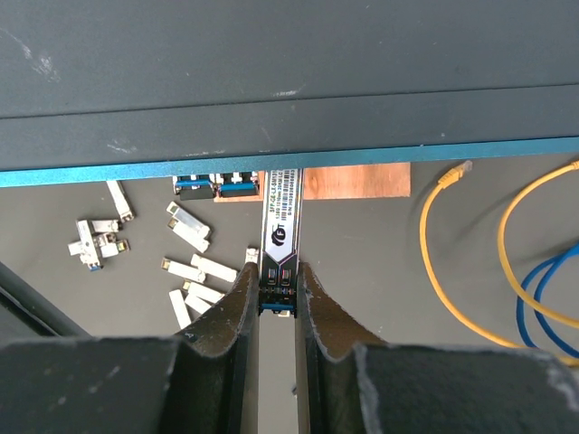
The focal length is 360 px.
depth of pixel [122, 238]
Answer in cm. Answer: around 41.9cm
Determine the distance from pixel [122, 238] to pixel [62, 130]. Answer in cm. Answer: around 34.2cm
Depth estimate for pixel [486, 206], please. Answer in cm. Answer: around 40.6cm
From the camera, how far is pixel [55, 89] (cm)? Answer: around 10.5cm
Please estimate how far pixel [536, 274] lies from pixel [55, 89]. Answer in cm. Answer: around 46.1cm
